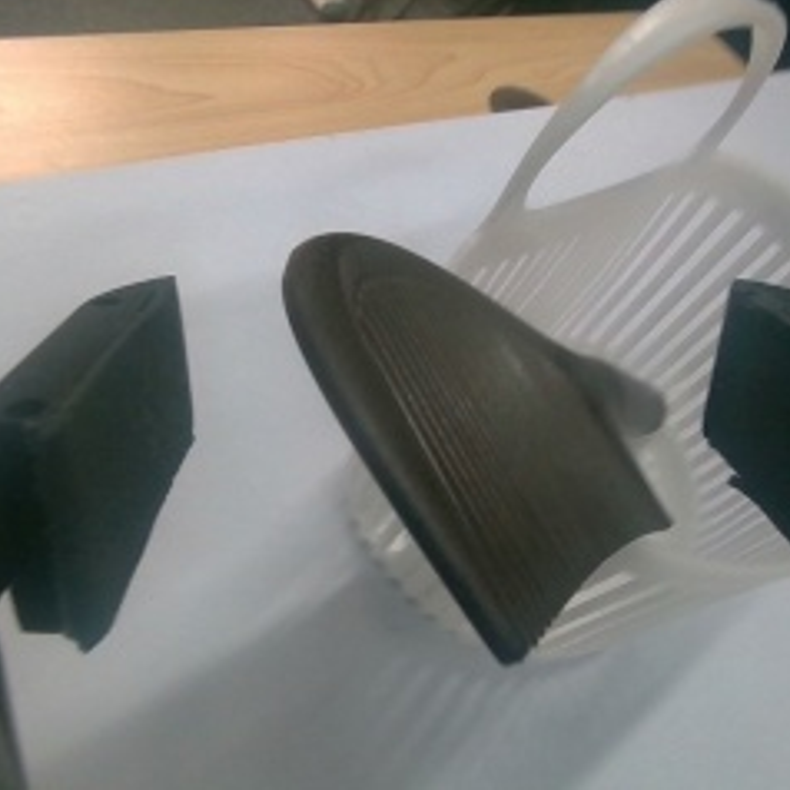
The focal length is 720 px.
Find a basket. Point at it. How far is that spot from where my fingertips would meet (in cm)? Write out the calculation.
Where the fingertips would meet: pixel (436, 360), depth ≈ 10.8 cm
Basket: pixel (582, 267), depth ≈ 20.6 cm
Forward = object depth - fingertip depth = 20.6 - 10.8 = 9.8 cm
Right of the fingertips ≈ 4.6 cm
Down from the fingertips ≈ -3.1 cm
Straight-line distance = sqrt(forward^2 + right^2 + down^2) = sqrt(9.8^2 + 4.6^2 + (-3.1)^2) = 11.3 cm
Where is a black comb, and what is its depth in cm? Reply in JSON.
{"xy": [519, 519], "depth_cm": 7.5}
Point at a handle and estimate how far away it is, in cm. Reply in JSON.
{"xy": [662, 38], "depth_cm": 12.8}
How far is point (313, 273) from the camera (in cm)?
7.5
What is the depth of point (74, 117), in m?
0.281
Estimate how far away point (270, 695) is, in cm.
17.6
